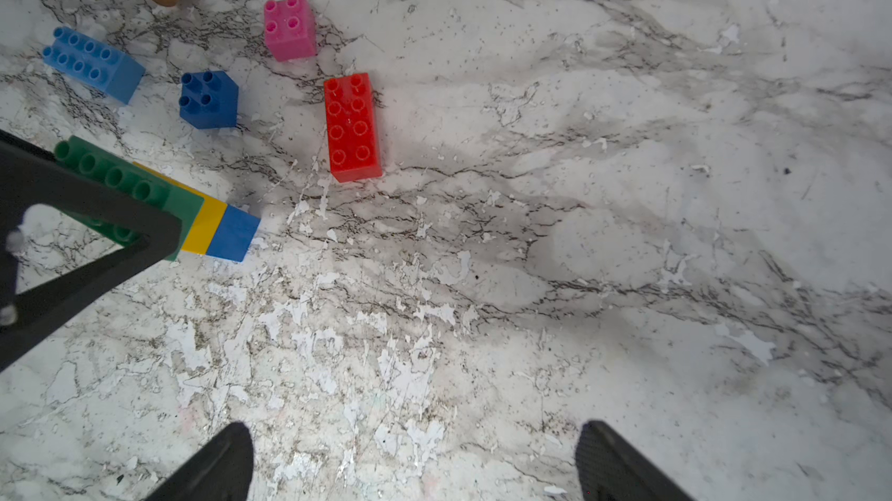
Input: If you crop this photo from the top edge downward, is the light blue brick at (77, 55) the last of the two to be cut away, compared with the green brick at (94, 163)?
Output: no
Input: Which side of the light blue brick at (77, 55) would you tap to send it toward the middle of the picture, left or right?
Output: left
